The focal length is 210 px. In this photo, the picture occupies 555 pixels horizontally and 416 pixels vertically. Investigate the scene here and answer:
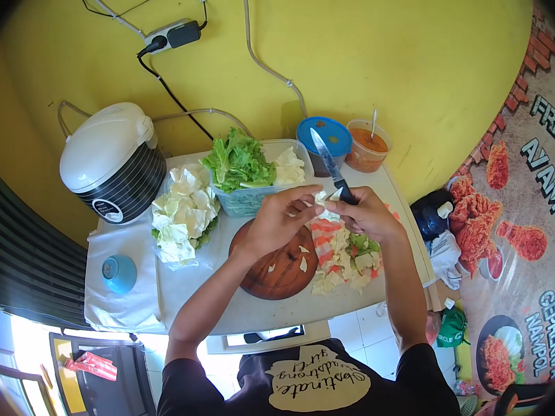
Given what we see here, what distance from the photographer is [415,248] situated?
0.483 meters

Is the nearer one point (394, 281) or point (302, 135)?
point (394, 281)

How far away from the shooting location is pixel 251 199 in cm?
42.9

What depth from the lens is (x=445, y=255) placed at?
1.118 meters

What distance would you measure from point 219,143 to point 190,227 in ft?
0.587

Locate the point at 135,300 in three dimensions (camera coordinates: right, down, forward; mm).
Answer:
(-323, 212, 372)

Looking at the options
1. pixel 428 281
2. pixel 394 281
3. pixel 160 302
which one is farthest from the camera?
pixel 428 281

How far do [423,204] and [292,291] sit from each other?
131.2 centimetres

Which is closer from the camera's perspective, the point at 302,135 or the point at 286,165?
the point at 286,165

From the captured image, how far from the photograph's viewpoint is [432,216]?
119.0 centimetres

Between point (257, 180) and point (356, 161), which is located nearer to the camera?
point (257, 180)

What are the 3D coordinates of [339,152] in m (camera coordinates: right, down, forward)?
(0.157, -0.141, 0.516)

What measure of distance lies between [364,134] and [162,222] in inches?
24.40

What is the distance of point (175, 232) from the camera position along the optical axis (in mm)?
383

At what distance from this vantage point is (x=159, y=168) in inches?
18.41

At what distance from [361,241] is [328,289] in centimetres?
13.1

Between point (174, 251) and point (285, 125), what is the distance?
507mm

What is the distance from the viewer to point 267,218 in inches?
12.30

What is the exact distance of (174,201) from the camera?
389mm

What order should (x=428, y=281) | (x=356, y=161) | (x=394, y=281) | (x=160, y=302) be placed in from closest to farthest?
(x=394, y=281) → (x=160, y=302) → (x=428, y=281) → (x=356, y=161)

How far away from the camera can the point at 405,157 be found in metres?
0.885

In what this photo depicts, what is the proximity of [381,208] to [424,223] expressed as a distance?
1259mm

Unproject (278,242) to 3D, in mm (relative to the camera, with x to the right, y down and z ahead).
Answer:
(1, 51, 310)
